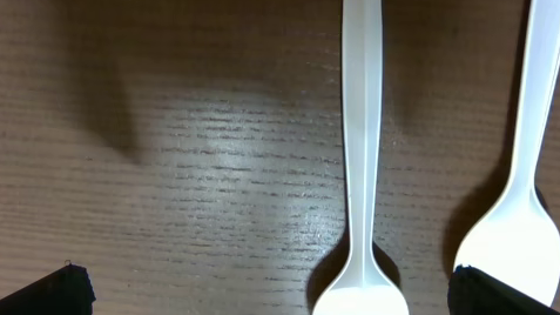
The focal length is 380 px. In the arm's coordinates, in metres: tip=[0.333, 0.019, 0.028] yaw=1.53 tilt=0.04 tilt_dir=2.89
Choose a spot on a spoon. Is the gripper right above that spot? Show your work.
Spoon: at (512, 247)
Where the gripper would land: (261, 202)
Error right in the picture ≈ 0.089 m
Error up in the picture ≈ -0.014 m
Picture right, in the arm's axes = (cos(yaw), sin(yaw)) = (cos(1.53), sin(1.53)) = (0.041, 0.999)
Picture up, in the arm's axes = (-sin(yaw), cos(yaw)) = (-0.999, 0.041)
Move = error right × picture right + error up × picture up = 0.089 × (0.041, 0.999) + (-0.014) × (-0.999, 0.041) = (0.018, 0.088) m
New position = tip + move = (0.333, 0.019) + (0.018, 0.088) = (0.351, 0.107) m
Length of the move = √(0.018² + 0.088²) = 0.090 m
Lined up (within 0.02 m)? 0.090 ≥ 0.02, so no
